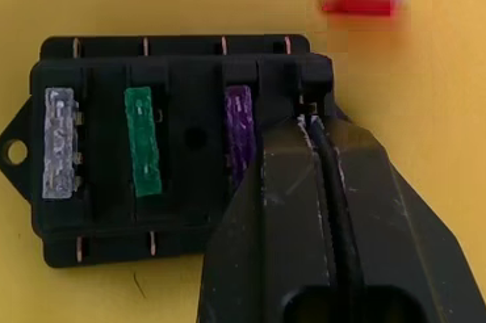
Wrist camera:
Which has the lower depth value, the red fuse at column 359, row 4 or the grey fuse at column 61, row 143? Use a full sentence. Comparing the red fuse at column 359, row 4 and the grey fuse at column 61, row 143, the smaller distance from the camera belongs to the grey fuse.
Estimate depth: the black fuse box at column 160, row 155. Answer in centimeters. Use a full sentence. From the viewpoint of this photo, the black fuse box at column 160, row 155 is 11.4 cm away.
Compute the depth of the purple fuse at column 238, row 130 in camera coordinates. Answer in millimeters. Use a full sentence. The camera sees the purple fuse at column 238, row 130 at a depth of 115 mm.
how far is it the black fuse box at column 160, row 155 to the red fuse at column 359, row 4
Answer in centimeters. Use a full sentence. A straight line from the black fuse box at column 160, row 155 to the red fuse at column 359, row 4 would be 6.4 cm long.
